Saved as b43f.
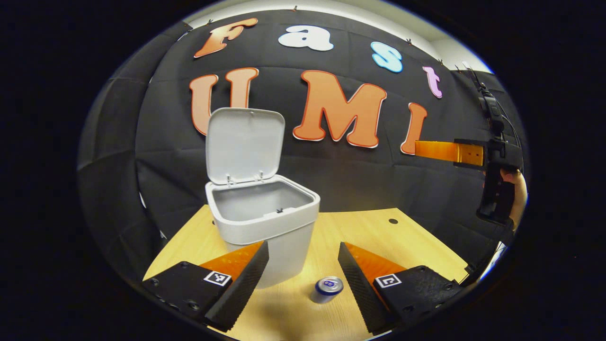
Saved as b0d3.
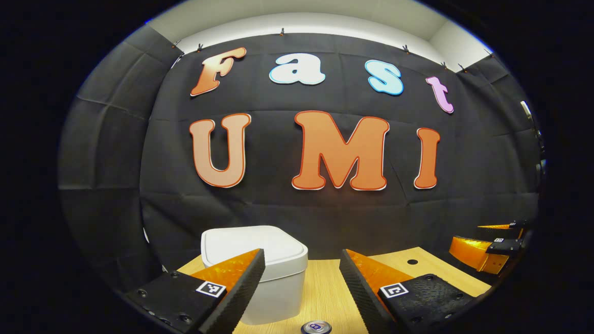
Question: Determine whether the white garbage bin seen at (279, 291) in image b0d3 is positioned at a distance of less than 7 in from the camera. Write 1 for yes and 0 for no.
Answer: 0

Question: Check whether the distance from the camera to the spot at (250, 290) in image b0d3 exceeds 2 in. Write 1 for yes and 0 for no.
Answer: 1

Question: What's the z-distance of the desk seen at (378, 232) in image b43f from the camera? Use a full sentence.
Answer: The z-distance from the camera to the desk seen at (378, 232) in image b43f is 24.0 in.

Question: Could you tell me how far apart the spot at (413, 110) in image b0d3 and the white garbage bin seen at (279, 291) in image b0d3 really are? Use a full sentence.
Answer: distance from the spot at (413, 110) in image b0d3 to the white garbage bin seen at (279, 291) in image b0d3 is roughly 35.0 in

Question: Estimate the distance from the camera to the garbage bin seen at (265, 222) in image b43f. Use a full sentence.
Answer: The z-distance from the camera to the garbage bin seen at (265, 222) in image b43f is 8.9 in.

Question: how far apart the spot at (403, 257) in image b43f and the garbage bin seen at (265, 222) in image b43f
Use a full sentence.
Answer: The distance separating the spot at (403, 257) in image b43f and the garbage bin seen at (265, 222) in image b43f is roughly 22.8 in.

